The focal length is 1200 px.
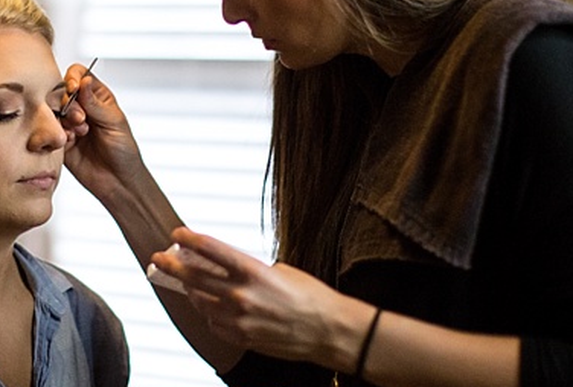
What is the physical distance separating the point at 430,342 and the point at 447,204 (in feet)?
0.44

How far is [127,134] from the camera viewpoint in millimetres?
1658

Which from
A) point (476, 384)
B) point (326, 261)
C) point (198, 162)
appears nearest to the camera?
point (476, 384)

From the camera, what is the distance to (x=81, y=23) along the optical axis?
2.88 meters

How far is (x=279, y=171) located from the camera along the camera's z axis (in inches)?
59.5

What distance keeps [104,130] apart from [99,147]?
3 cm

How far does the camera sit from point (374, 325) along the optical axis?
1.13 m

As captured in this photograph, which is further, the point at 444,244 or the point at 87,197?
the point at 87,197

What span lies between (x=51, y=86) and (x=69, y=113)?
0.05m

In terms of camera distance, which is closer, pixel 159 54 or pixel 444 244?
pixel 444 244

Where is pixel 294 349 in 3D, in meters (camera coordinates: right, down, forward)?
(0.01, 0.15, 1.14)

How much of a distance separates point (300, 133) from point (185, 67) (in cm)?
146

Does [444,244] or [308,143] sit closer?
[444,244]

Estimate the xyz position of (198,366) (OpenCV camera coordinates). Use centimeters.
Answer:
(-21, 41, 289)

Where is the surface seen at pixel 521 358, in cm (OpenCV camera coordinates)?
(21, 15, 113)

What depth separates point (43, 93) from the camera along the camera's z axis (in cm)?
153

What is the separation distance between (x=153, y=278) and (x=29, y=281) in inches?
15.4

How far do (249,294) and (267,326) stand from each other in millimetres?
35

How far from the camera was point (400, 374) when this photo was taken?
113cm

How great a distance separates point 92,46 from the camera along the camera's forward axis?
2.95 m

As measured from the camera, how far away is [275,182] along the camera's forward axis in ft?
5.02

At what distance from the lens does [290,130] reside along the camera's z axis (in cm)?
149

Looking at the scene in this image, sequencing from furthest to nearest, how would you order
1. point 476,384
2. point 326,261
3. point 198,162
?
1. point 198,162
2. point 326,261
3. point 476,384
